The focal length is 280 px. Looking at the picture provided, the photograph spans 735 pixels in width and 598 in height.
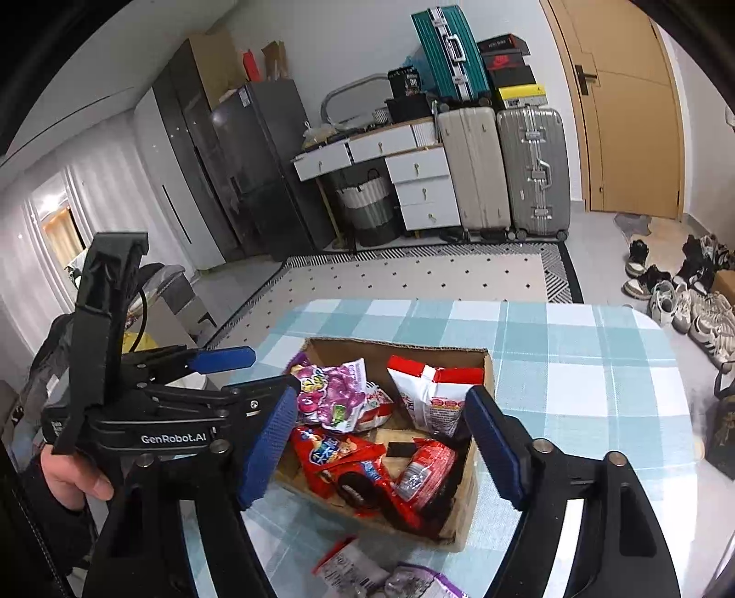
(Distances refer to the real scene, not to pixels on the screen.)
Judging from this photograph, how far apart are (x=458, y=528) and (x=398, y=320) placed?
1.124 feet

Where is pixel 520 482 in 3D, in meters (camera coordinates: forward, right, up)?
(0.064, 0.040, -0.047)

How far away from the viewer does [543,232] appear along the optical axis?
4.488 feet

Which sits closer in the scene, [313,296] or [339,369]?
[339,369]

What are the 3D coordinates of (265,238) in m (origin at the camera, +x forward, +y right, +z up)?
(2.138, -0.955, 0.658)

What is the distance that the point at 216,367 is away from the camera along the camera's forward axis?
0.536ft

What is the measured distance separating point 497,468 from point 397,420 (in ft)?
0.714

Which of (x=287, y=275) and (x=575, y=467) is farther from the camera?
(x=287, y=275)

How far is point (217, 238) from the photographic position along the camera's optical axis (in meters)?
2.448

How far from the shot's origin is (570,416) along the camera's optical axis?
233mm

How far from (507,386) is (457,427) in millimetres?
107

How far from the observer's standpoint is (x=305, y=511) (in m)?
0.236

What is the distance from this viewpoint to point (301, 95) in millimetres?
1610

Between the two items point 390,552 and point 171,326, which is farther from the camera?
point 171,326

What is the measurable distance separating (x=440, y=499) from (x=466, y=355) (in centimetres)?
11.5

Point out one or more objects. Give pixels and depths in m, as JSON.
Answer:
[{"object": "box", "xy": [395, 350], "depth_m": 0.252}, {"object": "red packets", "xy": [349, 460], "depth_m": 0.215}]

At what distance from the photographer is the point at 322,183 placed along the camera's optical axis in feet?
5.890

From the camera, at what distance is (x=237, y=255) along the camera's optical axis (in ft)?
8.208
